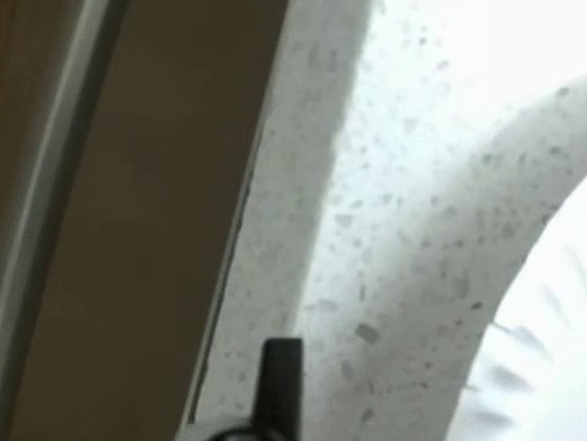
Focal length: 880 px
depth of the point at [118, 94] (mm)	212
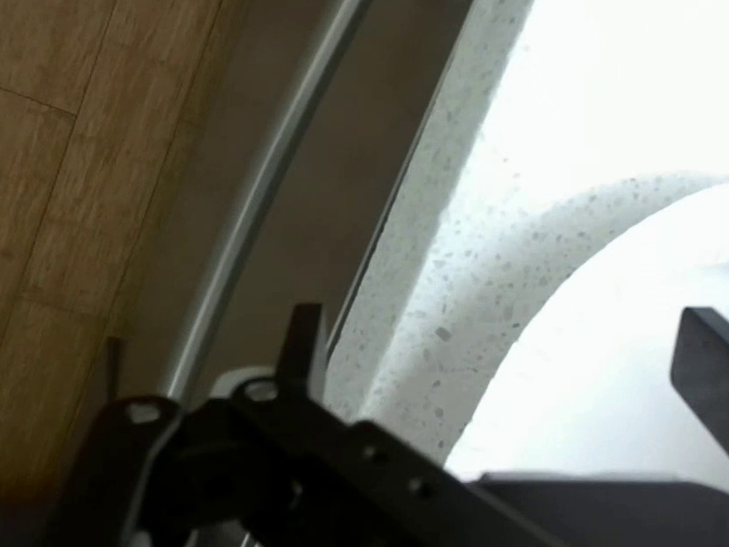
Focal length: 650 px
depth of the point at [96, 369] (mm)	982
